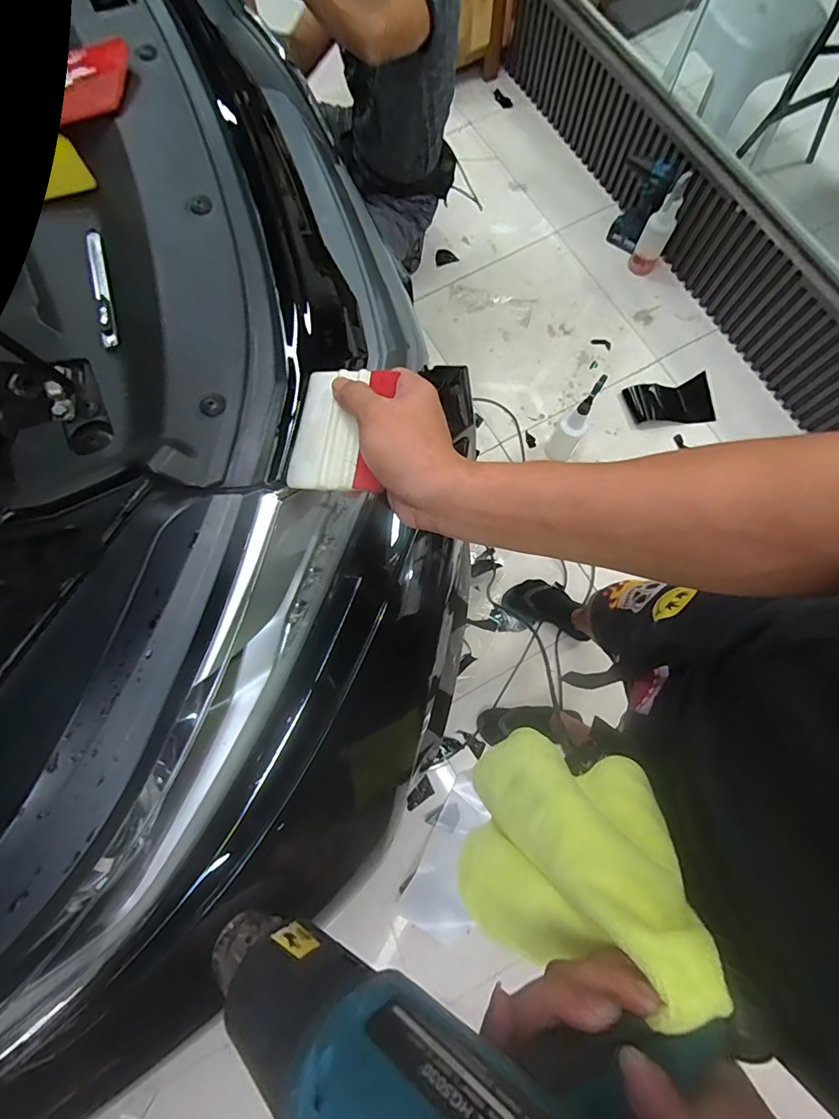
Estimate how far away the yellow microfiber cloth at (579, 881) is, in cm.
32.0
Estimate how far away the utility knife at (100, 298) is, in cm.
39.9
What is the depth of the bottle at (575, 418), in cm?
133.7
